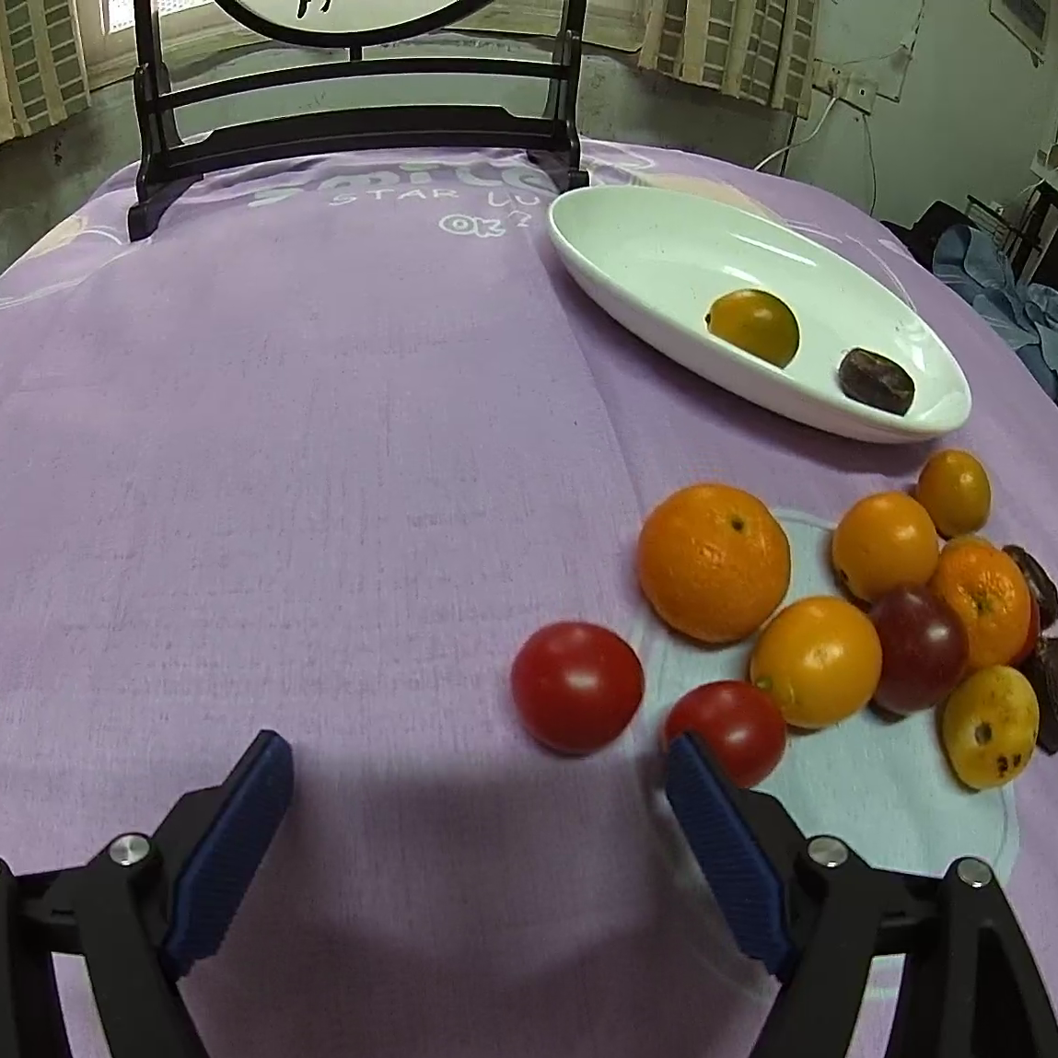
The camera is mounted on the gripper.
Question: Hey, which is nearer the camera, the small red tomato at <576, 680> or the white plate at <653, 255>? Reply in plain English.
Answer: It's the small red tomato.

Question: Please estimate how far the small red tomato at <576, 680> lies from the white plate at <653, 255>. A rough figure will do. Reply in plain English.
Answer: 12 inches or so.

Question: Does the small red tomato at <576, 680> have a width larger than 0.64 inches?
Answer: yes

